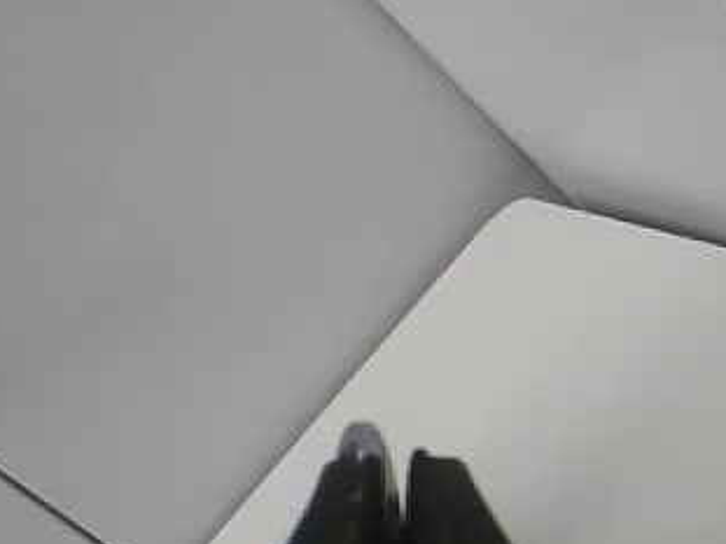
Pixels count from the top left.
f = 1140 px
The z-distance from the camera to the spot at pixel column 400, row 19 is 0.694 meters.
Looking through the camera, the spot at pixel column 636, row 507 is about 0.412 meters away.
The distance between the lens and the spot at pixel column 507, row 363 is 0.585 meters.
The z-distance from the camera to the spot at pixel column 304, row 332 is 0.765 meters.
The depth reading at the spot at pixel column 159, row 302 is 0.738 meters.
